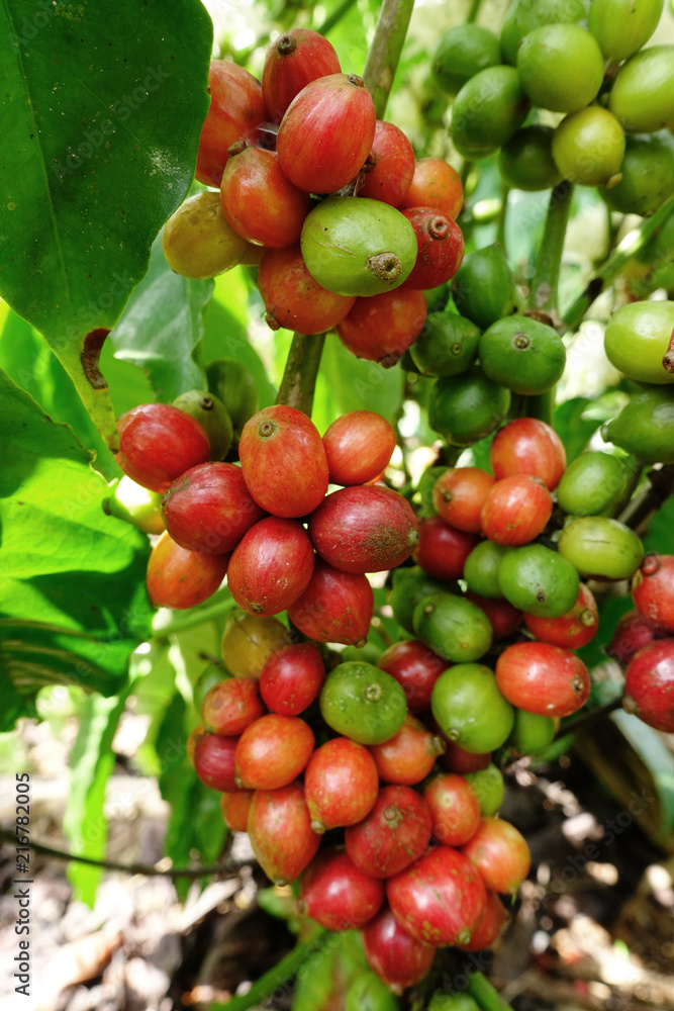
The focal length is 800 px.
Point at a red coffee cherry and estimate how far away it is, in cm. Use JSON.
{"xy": [227, 117], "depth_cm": 8.9}
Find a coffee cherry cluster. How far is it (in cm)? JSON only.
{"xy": [357, 794], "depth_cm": 10.0}
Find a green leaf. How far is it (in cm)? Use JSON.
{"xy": [90, 791], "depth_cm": 15.8}
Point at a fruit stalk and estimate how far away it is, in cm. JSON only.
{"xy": [551, 253], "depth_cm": 12.2}
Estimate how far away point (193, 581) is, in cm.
9.9
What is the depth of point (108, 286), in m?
0.084
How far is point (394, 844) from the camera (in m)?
0.102
